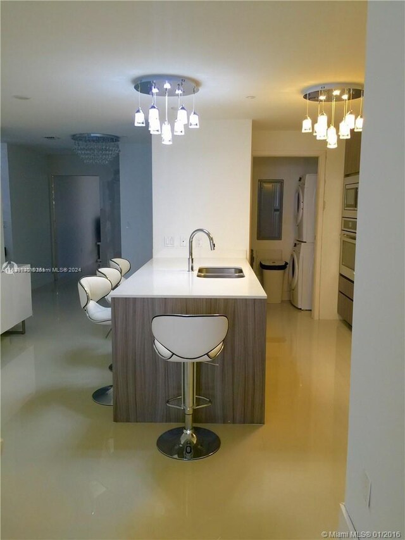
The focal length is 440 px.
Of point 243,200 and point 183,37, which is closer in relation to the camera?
point 183,37

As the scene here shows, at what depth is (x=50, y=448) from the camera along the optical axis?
276cm

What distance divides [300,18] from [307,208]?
13.9 feet

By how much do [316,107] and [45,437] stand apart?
11.3 ft

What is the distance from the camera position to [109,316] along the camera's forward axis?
3416 millimetres

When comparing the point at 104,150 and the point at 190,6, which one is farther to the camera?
the point at 104,150

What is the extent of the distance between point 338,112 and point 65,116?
8.91 feet

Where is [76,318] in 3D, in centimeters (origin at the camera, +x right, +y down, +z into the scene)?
(-166, 64, 580)

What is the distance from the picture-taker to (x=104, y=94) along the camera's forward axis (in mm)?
3521

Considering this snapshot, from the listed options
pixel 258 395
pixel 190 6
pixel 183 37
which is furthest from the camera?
pixel 258 395

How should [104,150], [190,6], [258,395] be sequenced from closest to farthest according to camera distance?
[190,6]
[258,395]
[104,150]

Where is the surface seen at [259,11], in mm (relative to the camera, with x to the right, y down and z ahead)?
(256, -1157, 1963)

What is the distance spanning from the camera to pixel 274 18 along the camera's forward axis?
204cm

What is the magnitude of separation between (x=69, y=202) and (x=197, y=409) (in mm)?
5548

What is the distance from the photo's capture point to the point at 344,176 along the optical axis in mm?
5504

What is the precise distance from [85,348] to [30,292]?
3.68 ft

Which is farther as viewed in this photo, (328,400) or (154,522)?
(328,400)

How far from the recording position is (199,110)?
4.04 m

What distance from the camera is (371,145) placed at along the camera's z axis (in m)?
1.49

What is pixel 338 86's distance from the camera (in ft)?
10.5

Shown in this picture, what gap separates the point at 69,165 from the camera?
7703 mm

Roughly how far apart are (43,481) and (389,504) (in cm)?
186

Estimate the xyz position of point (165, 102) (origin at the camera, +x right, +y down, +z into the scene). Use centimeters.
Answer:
(-32, -146, 384)
